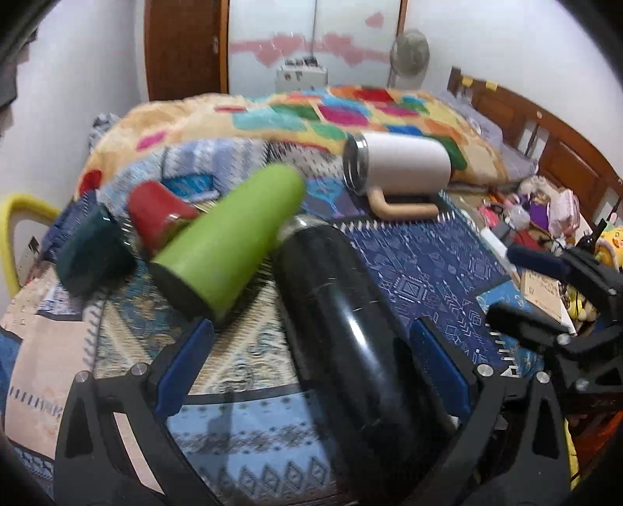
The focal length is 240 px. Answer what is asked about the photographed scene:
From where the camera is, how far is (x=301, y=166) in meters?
0.500

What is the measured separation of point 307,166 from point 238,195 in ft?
1.136

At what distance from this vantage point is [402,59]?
3.941 ft

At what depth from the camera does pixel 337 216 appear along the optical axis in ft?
0.894

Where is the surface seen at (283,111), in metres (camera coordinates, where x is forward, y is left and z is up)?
(0.575, 0.079, 0.384)

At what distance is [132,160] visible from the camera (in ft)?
1.376

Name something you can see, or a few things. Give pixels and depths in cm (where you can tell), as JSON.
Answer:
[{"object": "red cup", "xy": [156, 214], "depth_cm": 17.8}, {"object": "wooden headboard", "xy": [545, 140]}, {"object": "tan handle", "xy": [403, 210], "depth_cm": 26.6}, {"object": "dark teal cup", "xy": [94, 253]}, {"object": "long black flask", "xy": [351, 335], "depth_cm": 11.0}, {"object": "colourful quilt", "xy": [312, 113], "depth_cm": 63.3}]

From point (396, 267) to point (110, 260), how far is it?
0.912 feet

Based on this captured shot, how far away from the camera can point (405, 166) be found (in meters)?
0.260

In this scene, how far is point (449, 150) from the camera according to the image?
67.5 centimetres

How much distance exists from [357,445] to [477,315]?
0.571ft

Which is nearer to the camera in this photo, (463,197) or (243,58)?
(463,197)

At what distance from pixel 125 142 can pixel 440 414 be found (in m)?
0.787

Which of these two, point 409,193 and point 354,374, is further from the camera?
point 409,193

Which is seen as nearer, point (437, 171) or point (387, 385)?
point (387, 385)

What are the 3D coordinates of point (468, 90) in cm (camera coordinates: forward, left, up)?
(103.2, -101.0, 103.3)

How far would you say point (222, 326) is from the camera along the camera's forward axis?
168mm

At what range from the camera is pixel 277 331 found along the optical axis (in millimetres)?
170
